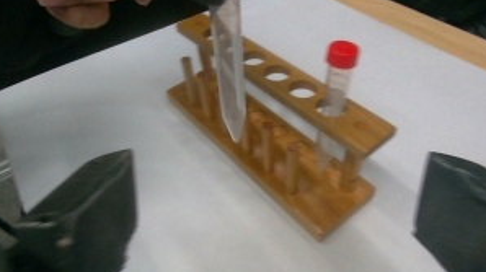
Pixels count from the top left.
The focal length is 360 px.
> Would you mind estimating how wide the red cap located at (x=343, y=49) is in inches? Number only.
0.8
> How far apart, point to point, are the wooden rack located at (x=318, y=194) and the red cap located at (x=343, y=49) in inches? Number only.
4.8
> the red cap located at (x=343, y=49) vs the wooden rack located at (x=318, y=194), which is further away
wooden rack
